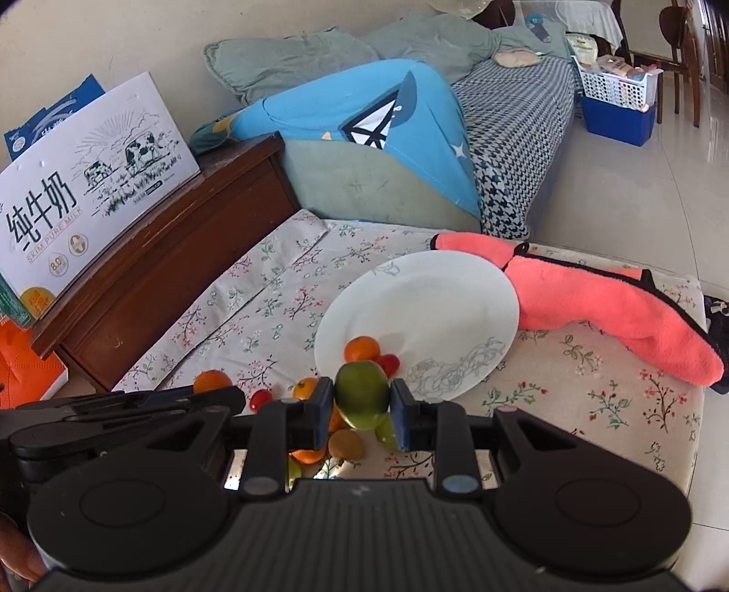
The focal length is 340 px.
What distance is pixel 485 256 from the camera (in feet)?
1.16

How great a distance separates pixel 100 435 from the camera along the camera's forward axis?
0.09m

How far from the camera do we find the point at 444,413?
0.09 meters

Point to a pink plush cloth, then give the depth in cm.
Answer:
[615, 301], 22.5 cm

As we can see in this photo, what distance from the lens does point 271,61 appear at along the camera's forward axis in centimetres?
67.9

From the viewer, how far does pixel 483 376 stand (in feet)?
0.82

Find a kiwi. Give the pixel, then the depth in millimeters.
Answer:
(346, 444), 246 millimeters

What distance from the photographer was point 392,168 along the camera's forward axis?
0.43 metres

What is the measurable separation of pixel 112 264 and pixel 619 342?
569 mm

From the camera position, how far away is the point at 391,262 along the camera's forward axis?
40.8 cm

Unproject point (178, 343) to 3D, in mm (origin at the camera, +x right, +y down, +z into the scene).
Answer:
(-252, 52, 423)

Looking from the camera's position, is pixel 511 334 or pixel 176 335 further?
pixel 176 335

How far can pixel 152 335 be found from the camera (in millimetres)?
423

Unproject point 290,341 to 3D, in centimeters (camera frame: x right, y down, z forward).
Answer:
(-8.1, 4.1, 38.6)

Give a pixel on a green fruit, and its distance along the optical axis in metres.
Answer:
[362, 394], 0.130 metres

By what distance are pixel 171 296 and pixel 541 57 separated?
5.829 feet

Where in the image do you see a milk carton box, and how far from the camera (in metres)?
(91,182), 0.341 metres

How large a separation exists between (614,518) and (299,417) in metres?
0.09

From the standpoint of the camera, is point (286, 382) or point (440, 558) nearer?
point (440, 558)

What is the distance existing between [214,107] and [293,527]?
97.0 cm

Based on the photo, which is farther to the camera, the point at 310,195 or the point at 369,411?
the point at 310,195

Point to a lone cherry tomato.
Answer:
(260, 399)

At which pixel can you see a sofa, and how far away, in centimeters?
(410, 137), 38.2 centimeters
